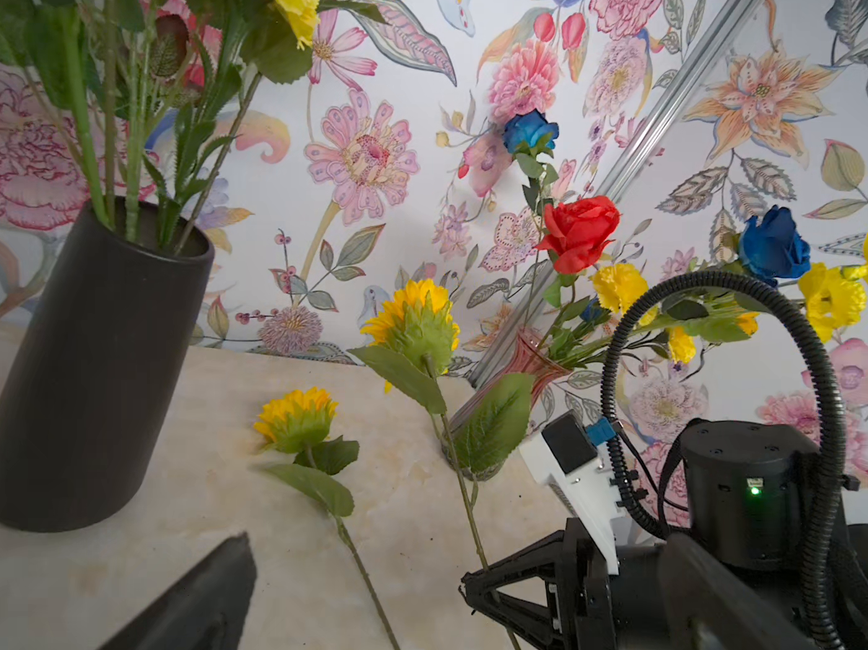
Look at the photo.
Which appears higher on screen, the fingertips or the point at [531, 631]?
The fingertips are higher in the image.
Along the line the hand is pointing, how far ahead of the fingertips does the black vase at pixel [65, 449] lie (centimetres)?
13.7 centimetres.
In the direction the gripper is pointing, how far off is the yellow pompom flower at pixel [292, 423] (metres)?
0.286 metres more.
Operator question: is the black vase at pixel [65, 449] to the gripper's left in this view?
yes
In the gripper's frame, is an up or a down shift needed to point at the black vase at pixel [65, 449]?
To aim directly at the black vase at pixel [65, 449], the end effector must shift, in its own frame, down.
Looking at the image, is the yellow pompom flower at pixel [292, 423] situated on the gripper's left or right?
Should be left.
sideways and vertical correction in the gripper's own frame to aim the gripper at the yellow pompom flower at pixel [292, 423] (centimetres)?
You'd move 17.5 centimetres to the left and 19.7 centimetres down.
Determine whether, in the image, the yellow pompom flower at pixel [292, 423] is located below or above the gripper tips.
The yellow pompom flower at pixel [292, 423] appears above the gripper tips in the image.
